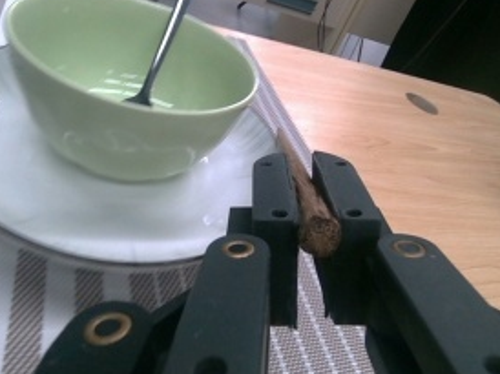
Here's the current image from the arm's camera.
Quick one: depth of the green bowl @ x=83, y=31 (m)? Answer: 0.224 meters.
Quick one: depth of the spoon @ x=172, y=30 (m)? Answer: 0.237 meters.
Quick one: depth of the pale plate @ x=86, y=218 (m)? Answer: 0.188 meters.
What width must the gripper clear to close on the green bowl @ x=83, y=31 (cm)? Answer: 9.4 centimeters.
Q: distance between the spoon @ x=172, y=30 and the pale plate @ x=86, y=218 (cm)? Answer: 12.1 centimeters.
